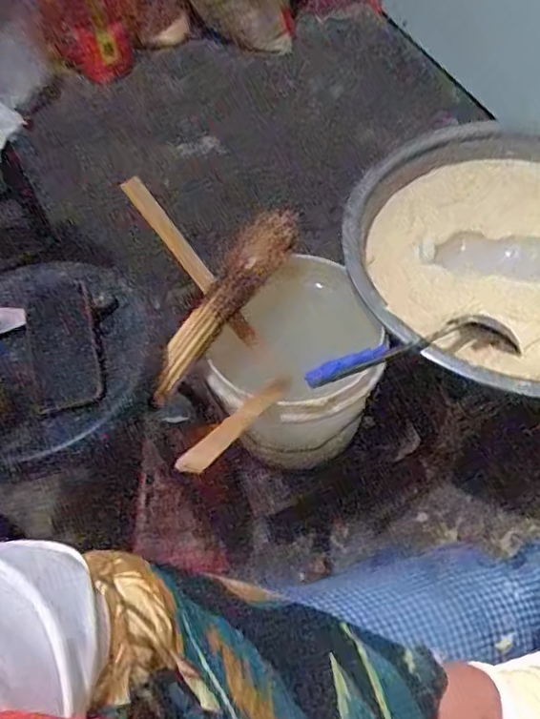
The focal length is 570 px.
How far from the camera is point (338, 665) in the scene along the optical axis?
0.336 m

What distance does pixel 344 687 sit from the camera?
1.096 feet

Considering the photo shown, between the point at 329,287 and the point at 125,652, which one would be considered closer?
the point at 125,652

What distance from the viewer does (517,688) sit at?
0.372 m

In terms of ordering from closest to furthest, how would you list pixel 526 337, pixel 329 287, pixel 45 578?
1. pixel 45 578
2. pixel 526 337
3. pixel 329 287

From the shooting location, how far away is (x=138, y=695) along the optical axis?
0.286 metres

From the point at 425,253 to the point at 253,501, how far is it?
1.501 ft

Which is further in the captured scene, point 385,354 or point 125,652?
point 385,354

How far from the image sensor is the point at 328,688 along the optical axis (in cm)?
33.3

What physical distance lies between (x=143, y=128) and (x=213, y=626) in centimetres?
35.9

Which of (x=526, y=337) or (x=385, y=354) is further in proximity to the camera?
(x=526, y=337)

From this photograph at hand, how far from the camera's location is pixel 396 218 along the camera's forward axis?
2.918ft

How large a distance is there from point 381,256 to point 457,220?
14.5cm

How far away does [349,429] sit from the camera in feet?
2.739

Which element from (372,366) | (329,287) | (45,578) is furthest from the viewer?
(329,287)

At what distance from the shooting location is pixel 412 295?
844 millimetres

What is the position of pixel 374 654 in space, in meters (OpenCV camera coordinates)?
(0.062, 0.176, 0.340)

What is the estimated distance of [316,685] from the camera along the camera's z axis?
1.093ft

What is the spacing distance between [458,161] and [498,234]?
177mm

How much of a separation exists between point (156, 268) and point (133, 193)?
0.334 feet

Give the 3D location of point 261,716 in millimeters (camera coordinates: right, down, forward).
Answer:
(-5, 200, 320)

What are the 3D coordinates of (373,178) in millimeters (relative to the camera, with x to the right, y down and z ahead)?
(168, -294, 926)

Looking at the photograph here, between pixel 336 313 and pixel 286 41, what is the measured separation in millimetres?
510
